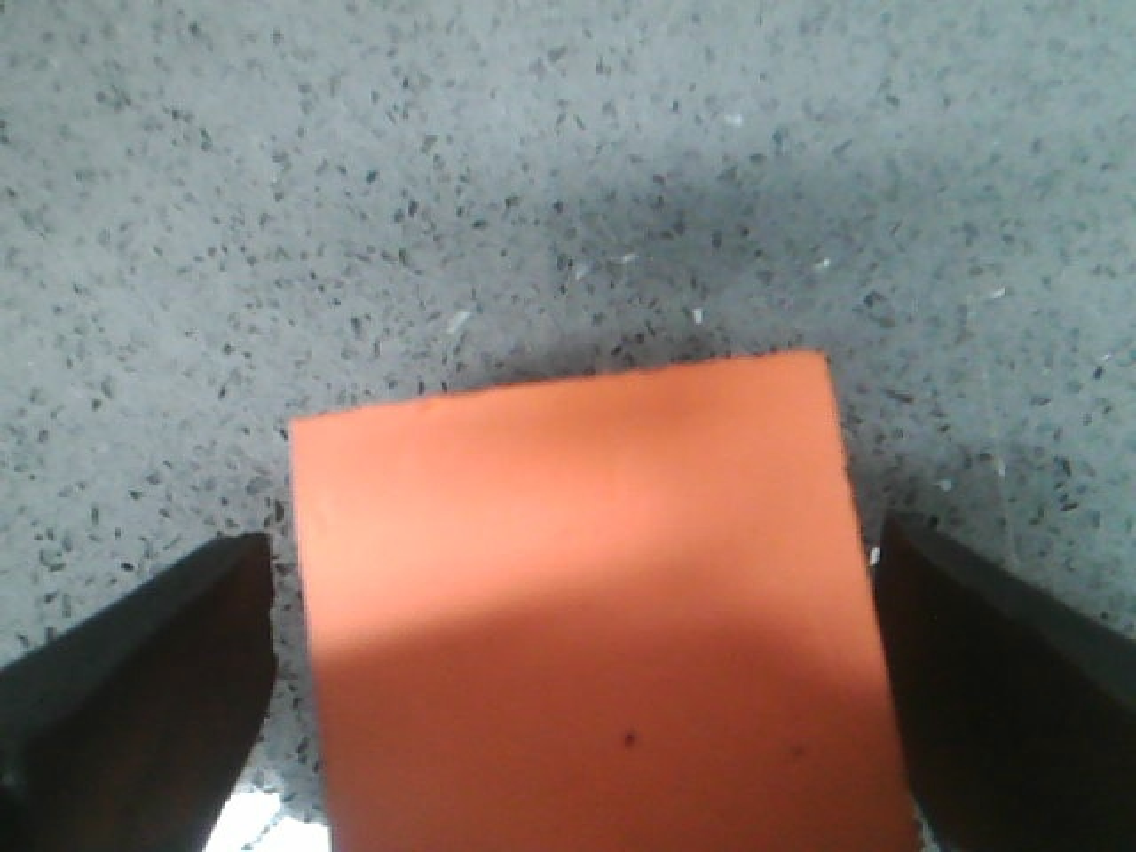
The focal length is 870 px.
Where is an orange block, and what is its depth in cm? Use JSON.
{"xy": [593, 634], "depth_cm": 8.8}
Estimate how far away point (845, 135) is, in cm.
16.3
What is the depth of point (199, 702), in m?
0.094
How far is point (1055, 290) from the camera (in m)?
0.159
